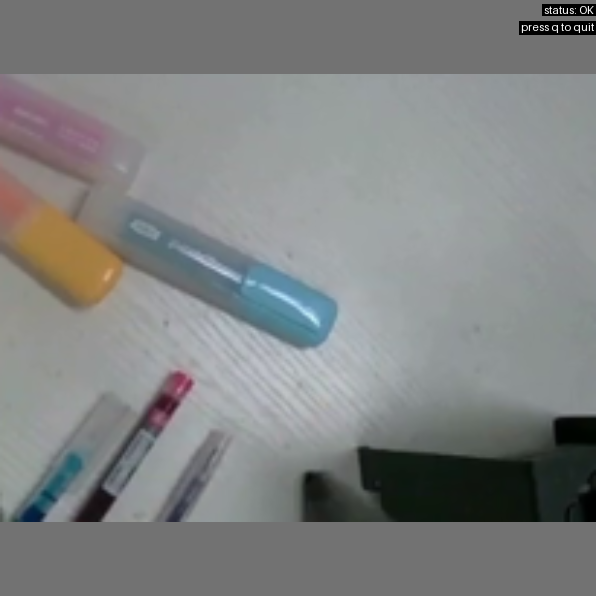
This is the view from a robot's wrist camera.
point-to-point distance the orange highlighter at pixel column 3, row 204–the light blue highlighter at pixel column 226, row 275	9.5 centimetres
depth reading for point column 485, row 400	40.3 centimetres
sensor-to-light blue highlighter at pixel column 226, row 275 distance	35.6 centimetres
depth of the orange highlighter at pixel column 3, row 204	32.8 centimetres
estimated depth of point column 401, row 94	41.0 centimetres
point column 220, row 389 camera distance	36.2 centimetres
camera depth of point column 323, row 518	12.3 centimetres
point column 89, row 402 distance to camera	34.3 centimetres
